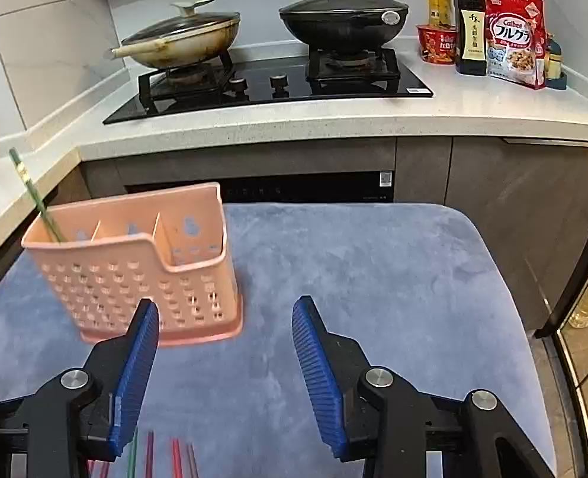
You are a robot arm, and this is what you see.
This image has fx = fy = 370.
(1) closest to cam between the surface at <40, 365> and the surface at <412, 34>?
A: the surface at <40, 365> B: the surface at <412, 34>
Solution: A
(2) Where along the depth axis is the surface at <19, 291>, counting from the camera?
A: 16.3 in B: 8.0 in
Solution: A
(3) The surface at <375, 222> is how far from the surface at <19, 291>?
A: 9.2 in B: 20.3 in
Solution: B
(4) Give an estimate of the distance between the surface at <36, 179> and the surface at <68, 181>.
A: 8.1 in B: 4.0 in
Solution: B
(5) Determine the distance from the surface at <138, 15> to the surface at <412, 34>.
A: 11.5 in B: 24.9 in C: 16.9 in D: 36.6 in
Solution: D
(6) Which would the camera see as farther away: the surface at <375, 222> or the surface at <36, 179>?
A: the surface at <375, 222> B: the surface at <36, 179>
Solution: B
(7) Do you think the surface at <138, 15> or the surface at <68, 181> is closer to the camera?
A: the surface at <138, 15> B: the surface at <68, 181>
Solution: B
